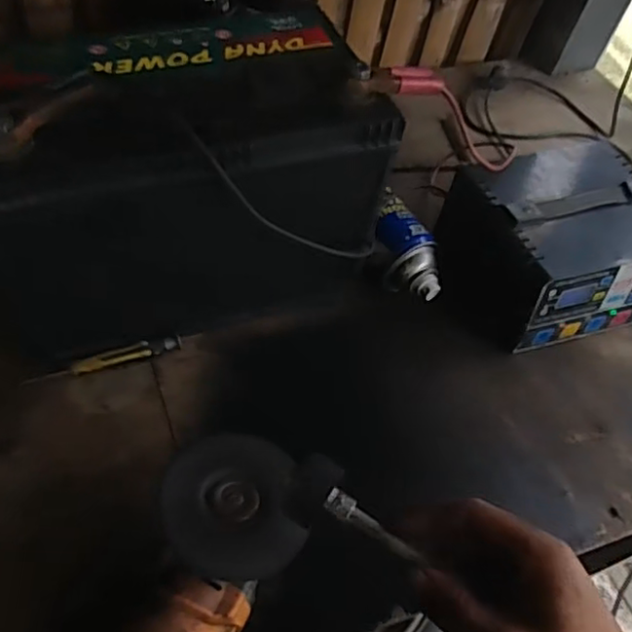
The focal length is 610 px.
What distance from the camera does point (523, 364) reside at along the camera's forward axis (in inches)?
23.34

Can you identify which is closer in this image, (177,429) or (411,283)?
(177,429)

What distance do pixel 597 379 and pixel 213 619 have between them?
1.381 feet

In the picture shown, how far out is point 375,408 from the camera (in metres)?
0.57

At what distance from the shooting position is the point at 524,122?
0.83m

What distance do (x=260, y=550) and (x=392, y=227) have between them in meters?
0.33

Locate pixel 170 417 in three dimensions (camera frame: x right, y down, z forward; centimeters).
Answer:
(-12.4, 8.6, 50.4)

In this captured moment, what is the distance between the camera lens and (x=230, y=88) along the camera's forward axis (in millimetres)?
459

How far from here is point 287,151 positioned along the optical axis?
434 millimetres

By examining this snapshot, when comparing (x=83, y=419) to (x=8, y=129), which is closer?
(x=8, y=129)

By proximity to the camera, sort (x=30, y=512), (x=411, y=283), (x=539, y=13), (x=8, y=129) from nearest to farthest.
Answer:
(x=8, y=129), (x=30, y=512), (x=411, y=283), (x=539, y=13)

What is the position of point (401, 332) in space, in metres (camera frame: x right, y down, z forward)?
(0.078, 0.016, 0.589)

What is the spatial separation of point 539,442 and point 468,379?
80mm

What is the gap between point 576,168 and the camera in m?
0.63

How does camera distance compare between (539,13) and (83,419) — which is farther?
(539,13)

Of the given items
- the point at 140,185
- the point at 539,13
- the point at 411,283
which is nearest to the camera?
the point at 140,185

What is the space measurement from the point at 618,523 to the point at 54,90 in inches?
20.67

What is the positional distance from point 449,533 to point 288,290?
292 millimetres

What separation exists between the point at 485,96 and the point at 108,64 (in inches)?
21.75

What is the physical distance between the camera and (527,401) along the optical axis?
571 mm

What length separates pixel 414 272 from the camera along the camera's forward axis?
1.930ft

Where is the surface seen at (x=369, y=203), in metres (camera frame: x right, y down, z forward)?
(0.041, -0.090, 0.502)

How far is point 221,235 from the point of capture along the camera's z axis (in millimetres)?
537
